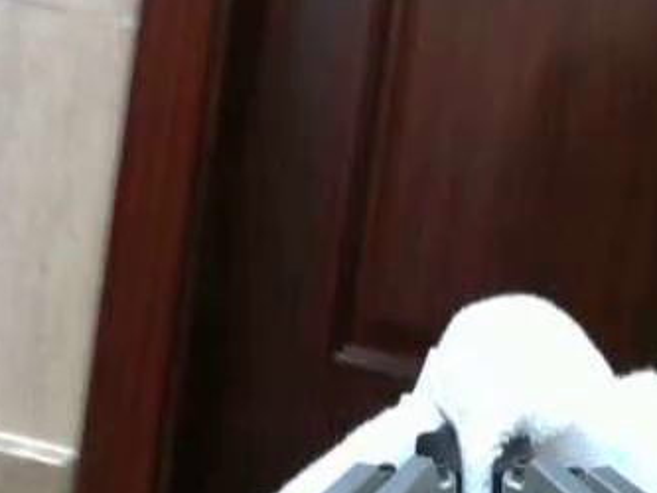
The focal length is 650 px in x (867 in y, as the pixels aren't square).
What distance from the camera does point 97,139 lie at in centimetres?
62.2

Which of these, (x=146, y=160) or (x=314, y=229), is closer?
(x=146, y=160)

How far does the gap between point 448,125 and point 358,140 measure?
96 millimetres

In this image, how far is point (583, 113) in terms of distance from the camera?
651 millimetres

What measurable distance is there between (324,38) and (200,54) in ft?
0.481

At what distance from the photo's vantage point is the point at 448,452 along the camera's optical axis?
7.12 inches

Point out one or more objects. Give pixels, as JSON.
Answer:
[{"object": "towel", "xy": [569, 411]}]

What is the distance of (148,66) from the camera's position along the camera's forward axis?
590 mm

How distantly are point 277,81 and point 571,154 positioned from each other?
0.314 meters

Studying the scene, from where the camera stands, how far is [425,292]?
667mm

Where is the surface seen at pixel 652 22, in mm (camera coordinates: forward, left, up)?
(644, -348, 182)

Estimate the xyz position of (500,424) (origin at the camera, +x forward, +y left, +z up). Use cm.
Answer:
(18.3, -5.0, -3.9)

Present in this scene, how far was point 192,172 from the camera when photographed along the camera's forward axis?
0.589 m

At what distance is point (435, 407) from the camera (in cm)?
19.9

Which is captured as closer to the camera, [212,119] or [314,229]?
[212,119]

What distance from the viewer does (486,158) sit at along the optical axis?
2.171 ft

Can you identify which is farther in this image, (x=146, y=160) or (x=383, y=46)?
(x=383, y=46)

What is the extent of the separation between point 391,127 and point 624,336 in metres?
0.298
